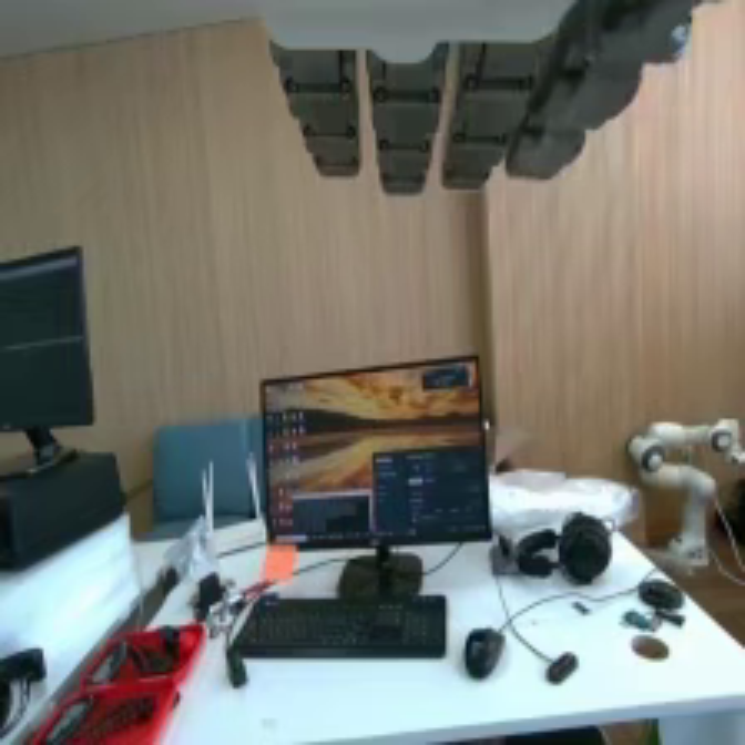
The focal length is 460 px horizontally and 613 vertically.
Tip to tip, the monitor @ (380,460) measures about 20in.
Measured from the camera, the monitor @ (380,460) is 43in away.
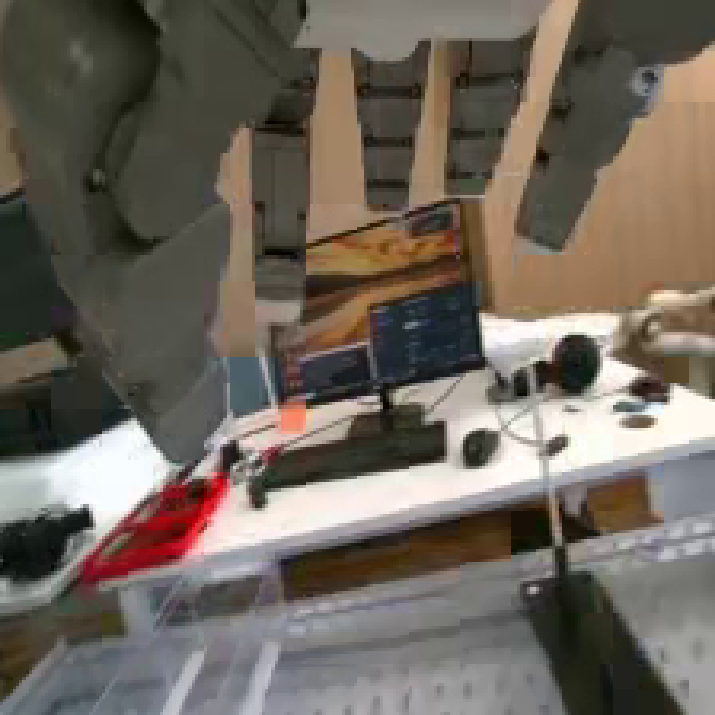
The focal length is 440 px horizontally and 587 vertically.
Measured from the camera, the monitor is 43in away.
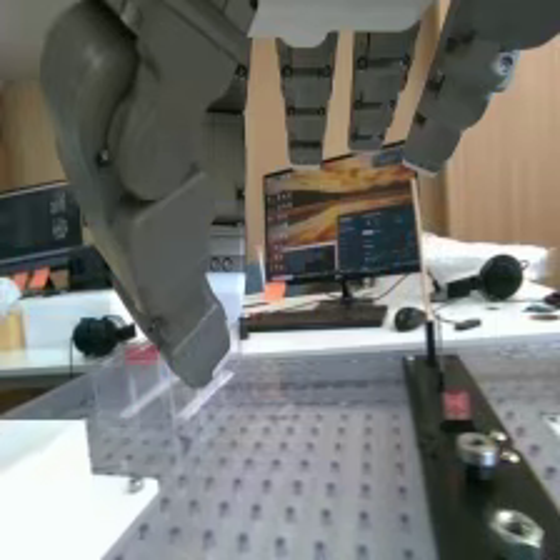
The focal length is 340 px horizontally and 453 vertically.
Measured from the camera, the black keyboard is 42in away.
